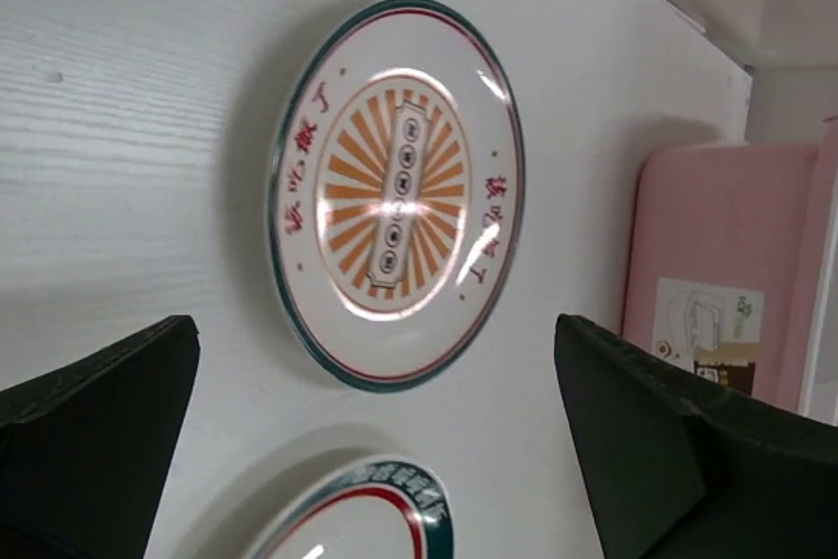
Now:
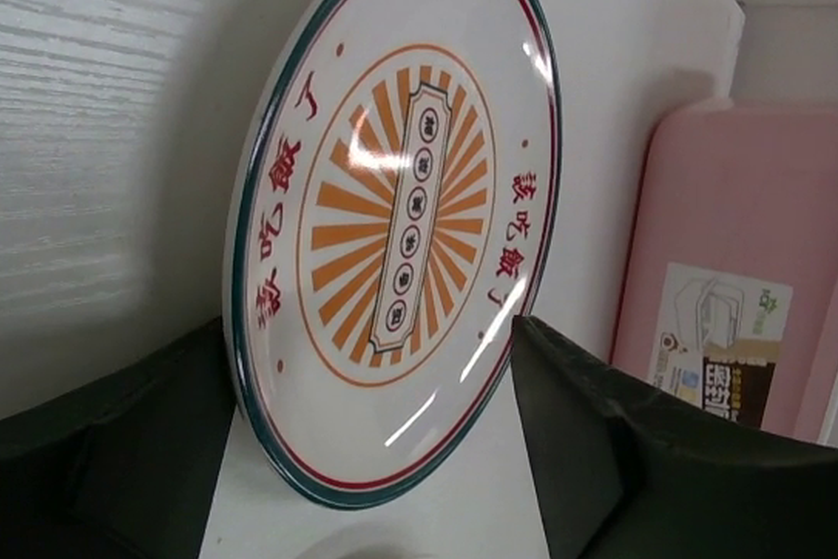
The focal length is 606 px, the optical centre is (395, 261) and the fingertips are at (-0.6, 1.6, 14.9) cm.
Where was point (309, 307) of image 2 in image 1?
[321, 236]
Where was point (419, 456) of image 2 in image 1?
[408, 370]
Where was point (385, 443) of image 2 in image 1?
[379, 353]
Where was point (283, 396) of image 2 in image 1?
[301, 287]
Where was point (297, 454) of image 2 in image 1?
[312, 332]
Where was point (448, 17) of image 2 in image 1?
[422, 58]
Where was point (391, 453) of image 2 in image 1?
[384, 361]
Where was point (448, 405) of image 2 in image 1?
[433, 342]
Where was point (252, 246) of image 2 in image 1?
[283, 179]
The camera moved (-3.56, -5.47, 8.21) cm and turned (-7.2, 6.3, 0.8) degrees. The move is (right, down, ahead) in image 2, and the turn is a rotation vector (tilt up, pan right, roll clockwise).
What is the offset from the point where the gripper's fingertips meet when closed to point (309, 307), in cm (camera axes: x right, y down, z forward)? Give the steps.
Match in image 1: (321, 236)
Lens distortion: small
Without the rotation = (321, 236) rotated by (7.2, -6.3, -0.8) degrees = (250, 159)
Disparity in y = 159 − 307 = -148 px
Pixels from centre = 159 − 261 = -102 px
Depth = (focal length × move down − pixels from centre × move ahead) / disparity = (606 × (-5.47) − (-102) × 8.21) / (-148) = (-3314.82 − (-837.42)) / (-148) = -2477.4 / (-148) = 16.7 cm
Right of the camera = (x − centre x) × depth / focal length = (309 − 395) × 16.7 / 606 = -2.4 cm
Down from the camera = (y − centre y) × depth / focal length = (307 − 261) × 16.7 / 606 = 1.3 cm
Offset = (right, down, depth) − fingertips = (-2.4, 1.3, 16.7) − (-0.6, 1.6, 14.9) = (-1.8, -0.3, 1.8) cm
Is that point where the fingertips would close? maybe
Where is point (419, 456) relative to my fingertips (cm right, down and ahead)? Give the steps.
Match in image 1: (408, 370)
Lens distortion: small
Without the rotation = (408, 370) rotated by (7.2, -6.3, -0.8) degrees = (342, 293)
Disparity in y = 293 − 456 = -163 px
Pixels from centre = 293 − 261 = 32 px
Depth = (focal length × move down − pixels from centre × move ahead) / disparity = (606 × (-5.47) − 32 × 8.21) / (-163) = (-3314.82 − 262.72) / (-163) = -3577.54 / (-163) = 21.9 cm
Right of the camera = (x − centre x) × depth / focal length = (419 − 395) × 21.9 / 606 = 0.9 cm
Down from the camera = (y − centre y) × depth / focal length = (456 − 261) × 21.9 / 606 = 7.0 cm
Offset = (right, down, depth) − fingertips = (0.9, 7.0, 21.9) − (-0.6, 1.6, 14.9) = (1.5, 5.4, 7.0) cm
Is that point where the fingertips would close? no
